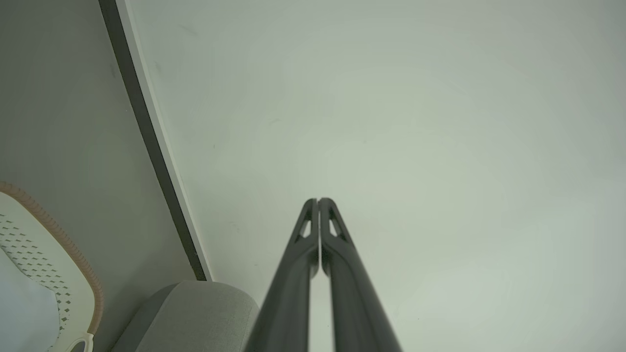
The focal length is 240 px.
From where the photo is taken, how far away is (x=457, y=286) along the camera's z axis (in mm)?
912

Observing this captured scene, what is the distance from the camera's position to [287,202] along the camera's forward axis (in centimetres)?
75.0

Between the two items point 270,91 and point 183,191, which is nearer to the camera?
point 270,91

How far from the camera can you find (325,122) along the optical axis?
24.54 inches

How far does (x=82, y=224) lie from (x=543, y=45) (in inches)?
42.79

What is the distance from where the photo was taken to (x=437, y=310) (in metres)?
0.991

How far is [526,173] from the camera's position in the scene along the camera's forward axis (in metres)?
0.662

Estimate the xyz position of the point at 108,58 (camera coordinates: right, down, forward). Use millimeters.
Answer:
(-483, -299, 541)

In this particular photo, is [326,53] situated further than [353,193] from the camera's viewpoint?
No

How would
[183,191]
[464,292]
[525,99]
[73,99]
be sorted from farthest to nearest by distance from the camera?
[464,292], [183,191], [525,99], [73,99]

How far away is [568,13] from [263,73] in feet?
2.256

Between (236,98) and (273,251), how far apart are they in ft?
1.722

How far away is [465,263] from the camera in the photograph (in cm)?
85.0

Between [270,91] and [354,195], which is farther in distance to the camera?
[354,195]

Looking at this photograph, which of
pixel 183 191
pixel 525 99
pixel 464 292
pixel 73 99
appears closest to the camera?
pixel 73 99

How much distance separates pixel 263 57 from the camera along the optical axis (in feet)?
1.812

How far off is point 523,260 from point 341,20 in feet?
3.256

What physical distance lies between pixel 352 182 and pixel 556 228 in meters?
0.704

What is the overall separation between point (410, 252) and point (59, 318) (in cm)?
89.0

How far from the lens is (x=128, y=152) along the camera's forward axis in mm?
614

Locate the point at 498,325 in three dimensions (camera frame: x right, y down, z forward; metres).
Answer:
(0.835, 0.636, 1.036)

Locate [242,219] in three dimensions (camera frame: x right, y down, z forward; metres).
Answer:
(-0.233, 0.112, 0.792)

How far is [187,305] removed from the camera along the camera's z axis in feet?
1.991
